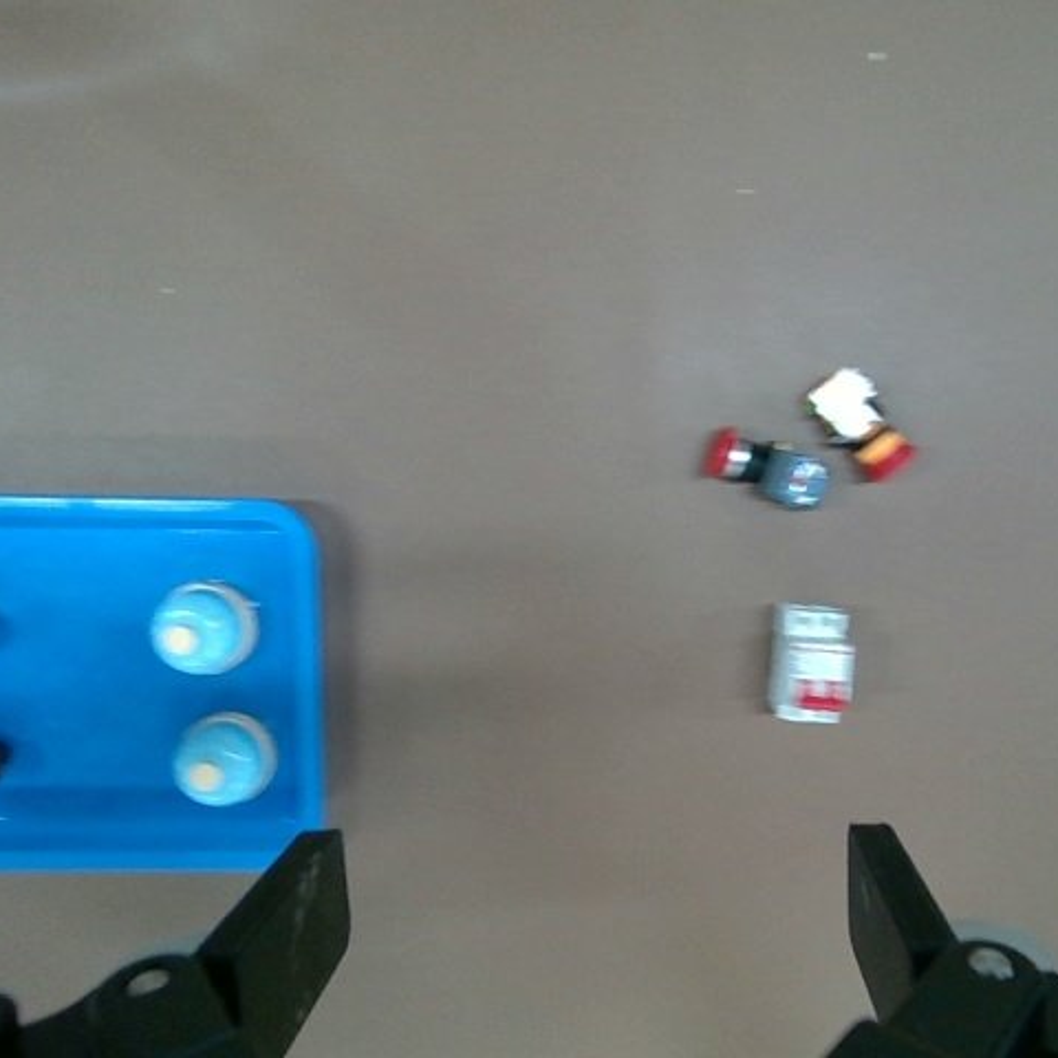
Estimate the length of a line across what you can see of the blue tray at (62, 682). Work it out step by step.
True size ≈ 26.2 cm
Opposite edges: (133, 501), (133, 867)
Size in pixels = 867 − 501 = 366 px
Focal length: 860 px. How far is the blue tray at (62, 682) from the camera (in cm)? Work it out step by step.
Depth = focal length × true size ÷ size in pixels = 860 × 26.2 ÷ 366 = 61.6 cm
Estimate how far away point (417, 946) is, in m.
0.642
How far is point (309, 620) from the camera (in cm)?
58.1
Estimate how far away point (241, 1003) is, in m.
0.112
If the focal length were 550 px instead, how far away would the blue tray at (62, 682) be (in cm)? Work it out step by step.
Depth = focal length × true size ÷ size in pixels = 550 × 26.2 ÷ 366 = 39.4 cm
